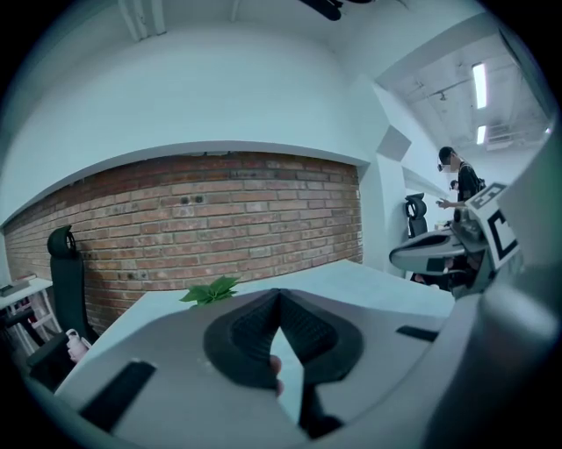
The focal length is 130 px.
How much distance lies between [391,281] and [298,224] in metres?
0.551

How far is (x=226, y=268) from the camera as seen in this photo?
62.2cm

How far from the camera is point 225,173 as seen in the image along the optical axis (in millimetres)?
613

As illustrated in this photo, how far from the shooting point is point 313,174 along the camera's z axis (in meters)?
0.778

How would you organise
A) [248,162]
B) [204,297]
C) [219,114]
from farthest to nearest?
[248,162] → [219,114] → [204,297]

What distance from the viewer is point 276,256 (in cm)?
70.5

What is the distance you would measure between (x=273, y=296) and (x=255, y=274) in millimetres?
628

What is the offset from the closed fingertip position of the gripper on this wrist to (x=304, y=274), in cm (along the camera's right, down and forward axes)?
(12.3, 22.2, 59.6)

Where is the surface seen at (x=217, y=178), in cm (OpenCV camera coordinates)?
(-31.4, -23.1, 60.1)

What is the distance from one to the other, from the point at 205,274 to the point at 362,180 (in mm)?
1181

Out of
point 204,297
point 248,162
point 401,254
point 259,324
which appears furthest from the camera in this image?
point 248,162

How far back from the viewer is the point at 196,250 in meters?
0.574

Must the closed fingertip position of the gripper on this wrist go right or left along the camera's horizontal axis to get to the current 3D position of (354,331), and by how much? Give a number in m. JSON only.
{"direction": "right", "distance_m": 0.024}

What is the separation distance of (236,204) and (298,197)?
341 mm

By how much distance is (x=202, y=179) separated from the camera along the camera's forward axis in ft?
1.894

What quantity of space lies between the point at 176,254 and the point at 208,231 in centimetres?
20.6

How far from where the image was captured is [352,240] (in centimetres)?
89.5

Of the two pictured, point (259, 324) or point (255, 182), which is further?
point (255, 182)

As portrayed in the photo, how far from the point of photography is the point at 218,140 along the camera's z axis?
1.554 feet

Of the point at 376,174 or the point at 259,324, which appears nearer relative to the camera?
the point at 259,324

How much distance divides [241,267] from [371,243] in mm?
897

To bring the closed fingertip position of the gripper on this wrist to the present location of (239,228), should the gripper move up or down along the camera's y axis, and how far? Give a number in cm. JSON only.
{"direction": "up", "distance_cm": 3.5}

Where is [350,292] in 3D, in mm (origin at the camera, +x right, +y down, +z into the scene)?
(285, 276, 468)

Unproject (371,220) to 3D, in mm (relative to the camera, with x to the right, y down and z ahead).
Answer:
(654, -31, 843)

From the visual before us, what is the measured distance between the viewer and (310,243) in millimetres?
775

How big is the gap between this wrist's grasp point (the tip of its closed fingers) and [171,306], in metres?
0.607
